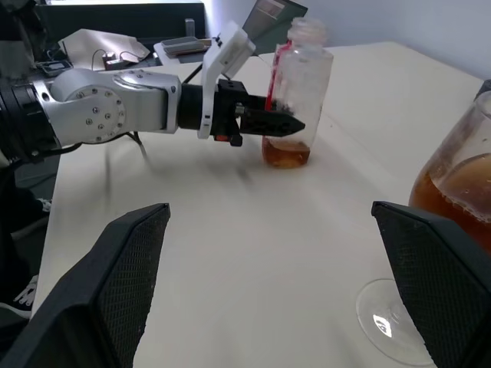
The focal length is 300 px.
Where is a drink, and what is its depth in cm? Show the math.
Position in the image: (280, 153)
Endpoints: (262, 151), (308, 157)
Span in the image = √((308 - 262)² + (157 - 151)²) = 46 px
Physical span ≈ 5.7 cm
Distance from the camera = focal length × physical span / span in the image = 300 × 5.7 / 46 = 37.2 cm
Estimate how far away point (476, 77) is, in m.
0.626
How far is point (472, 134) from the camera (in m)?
0.139
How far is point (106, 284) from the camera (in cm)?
5.9
